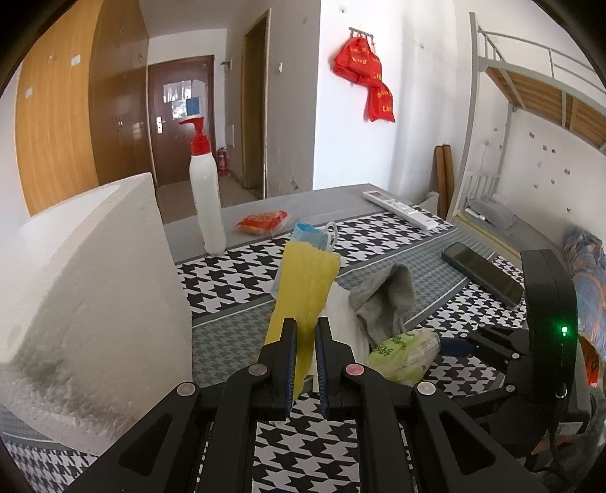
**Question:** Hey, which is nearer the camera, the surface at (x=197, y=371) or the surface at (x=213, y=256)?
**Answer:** surface at (x=197, y=371)

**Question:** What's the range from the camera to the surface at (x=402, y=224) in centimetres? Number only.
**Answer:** 43.6

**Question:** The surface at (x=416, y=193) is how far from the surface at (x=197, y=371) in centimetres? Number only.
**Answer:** 229.3

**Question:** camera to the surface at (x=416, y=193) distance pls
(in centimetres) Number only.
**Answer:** 199.6

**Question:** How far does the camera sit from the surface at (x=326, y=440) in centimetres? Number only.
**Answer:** 14.2

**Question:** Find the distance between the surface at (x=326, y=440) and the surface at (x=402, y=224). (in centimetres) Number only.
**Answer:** 40.6

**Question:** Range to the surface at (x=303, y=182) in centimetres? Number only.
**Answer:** 150.7

